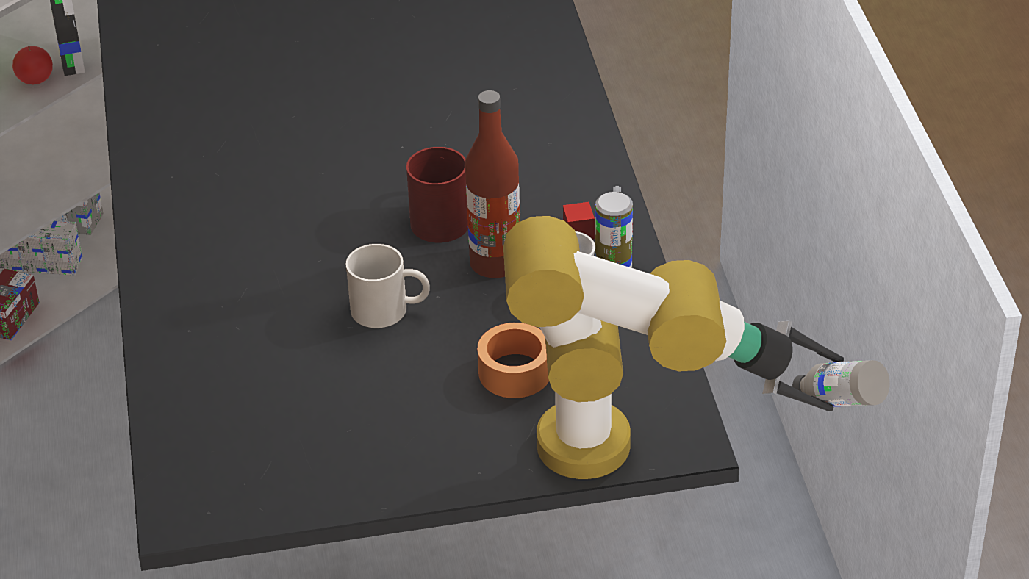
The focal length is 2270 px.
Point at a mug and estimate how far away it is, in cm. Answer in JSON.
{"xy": [437, 194], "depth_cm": 331.7}
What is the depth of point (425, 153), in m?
3.372
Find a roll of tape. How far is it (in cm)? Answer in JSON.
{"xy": [511, 375], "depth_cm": 310.0}
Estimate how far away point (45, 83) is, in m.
4.252
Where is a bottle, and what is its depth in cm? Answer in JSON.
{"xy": [490, 190], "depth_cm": 320.8}
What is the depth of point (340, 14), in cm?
383.3
